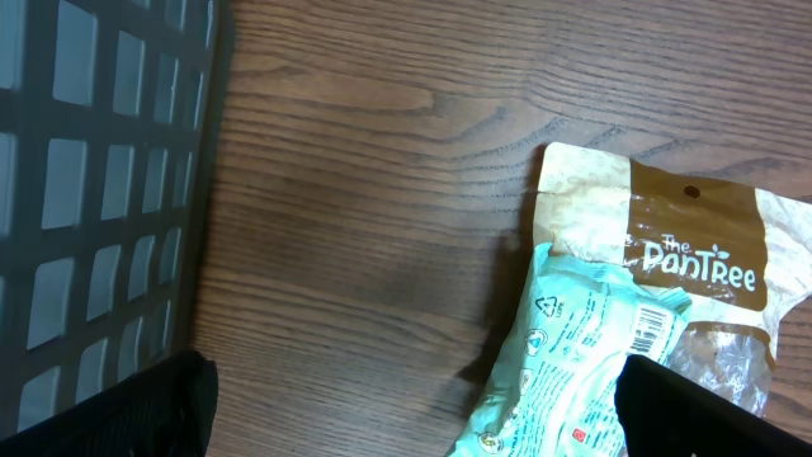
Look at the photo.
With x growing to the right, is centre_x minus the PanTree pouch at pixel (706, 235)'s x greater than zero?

no

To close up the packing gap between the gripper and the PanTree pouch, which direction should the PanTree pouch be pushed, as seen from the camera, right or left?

left

